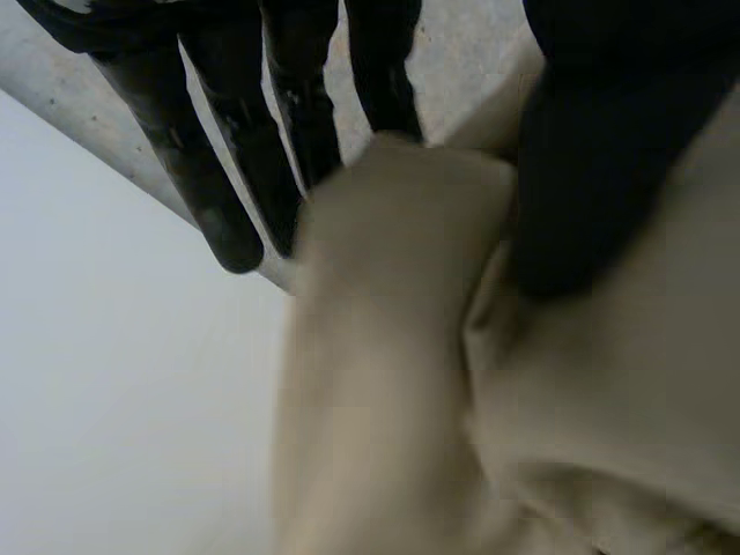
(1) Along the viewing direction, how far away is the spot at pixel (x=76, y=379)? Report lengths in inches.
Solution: 21.1 in
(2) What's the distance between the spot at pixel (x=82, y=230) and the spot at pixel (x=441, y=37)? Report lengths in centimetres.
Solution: 46.0 cm
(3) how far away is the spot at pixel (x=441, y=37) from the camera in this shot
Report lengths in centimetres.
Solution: 47.0 cm
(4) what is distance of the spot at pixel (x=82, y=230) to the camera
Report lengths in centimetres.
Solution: 53.0 cm
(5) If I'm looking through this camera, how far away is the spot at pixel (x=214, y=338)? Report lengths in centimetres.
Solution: 53.5 cm
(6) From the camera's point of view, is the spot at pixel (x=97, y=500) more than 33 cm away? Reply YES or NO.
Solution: YES
